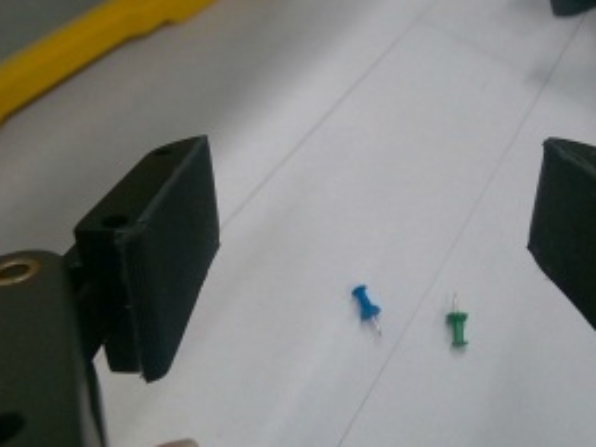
How far off is the spot at pixel x=302, y=274 from whoever took this picture?
[A] 10 cm
[B] 15 cm
[C] 7 cm
[D] 22 cm
Answer: D
Estimate the camera's range to the blue pin at x=366, y=309.
[A] 21 cm
[B] 38 cm
Answer: A
I need to know which of the green pin at x=455, y=327 and the spot at pixel x=364, y=103 is farther from the camera.
[A] the spot at pixel x=364, y=103
[B] the green pin at x=455, y=327
Answer: A
need distance the green pin at x=455, y=327 to the blue pin at x=366, y=309
[A] 2 cm
[B] 7 cm
[C] 4 cm
Answer: C
Compute the norm of the vector from the spot at pixel x=245, y=283 to the spot at pixel x=528, y=267.
[A] 13 cm
[B] 7 cm
[C] 26 cm
Answer: A
depth from camera for the spot at pixel x=512, y=320
[A] 110 cm
[B] 63 cm
[C] 21 cm
[D] 37 cm
Answer: C
Compared with the spot at pixel x=540, y=404, is the spot at pixel x=528, y=267 closer to the camera?
[A] Yes
[B] No
Answer: B
10 cm: is the spot at pixel x=245, y=283 farther than that from the camera?
[A] Yes
[B] No
Answer: A
